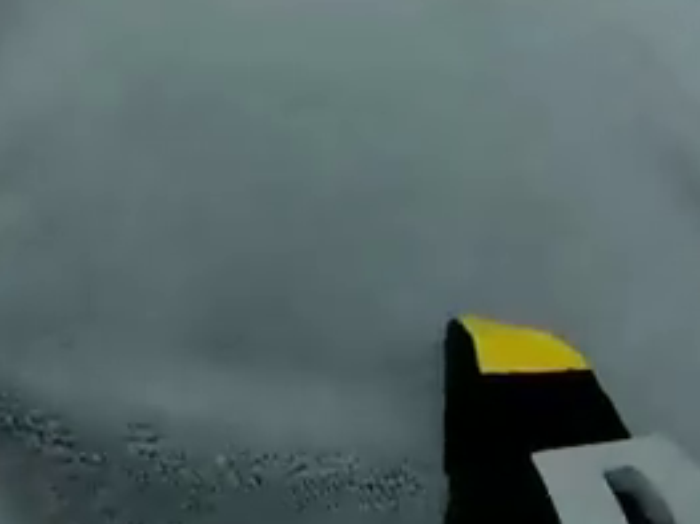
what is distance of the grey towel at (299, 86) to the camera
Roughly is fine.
18 centimeters.
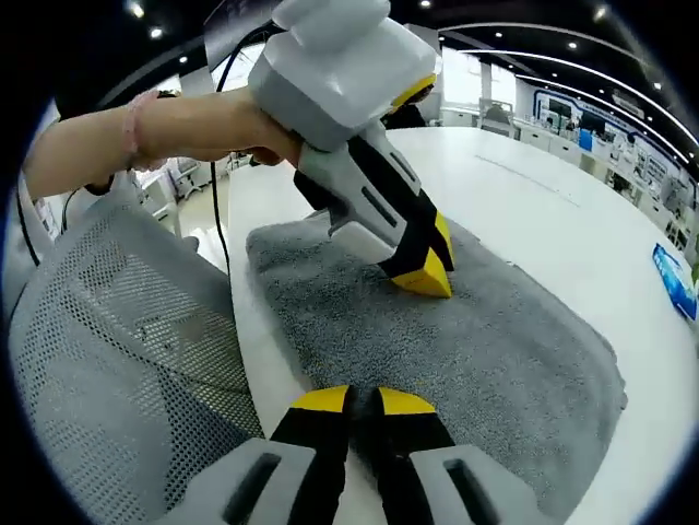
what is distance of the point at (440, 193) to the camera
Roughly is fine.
31 centimeters.
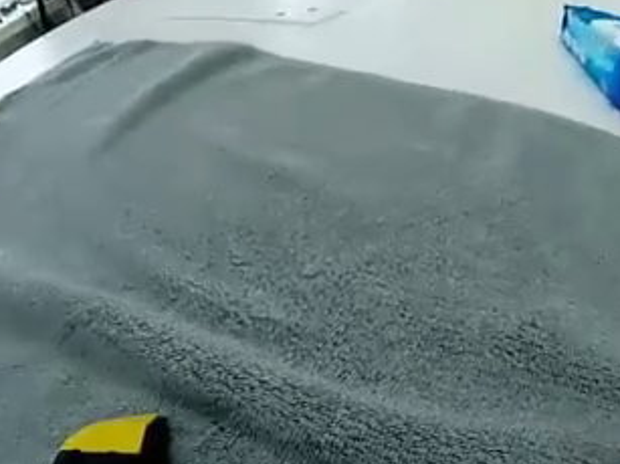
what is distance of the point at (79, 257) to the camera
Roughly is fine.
19 centimeters.
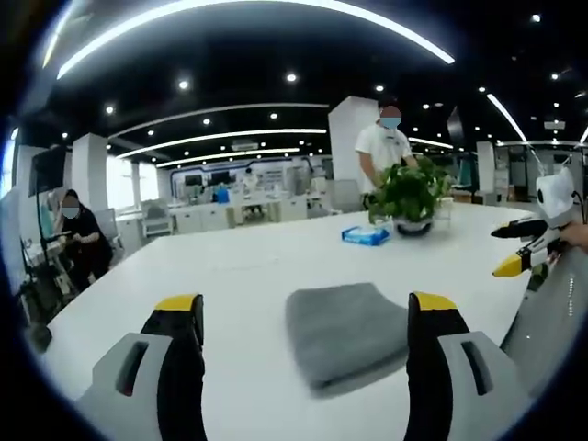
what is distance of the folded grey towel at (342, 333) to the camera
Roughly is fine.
23 centimeters.
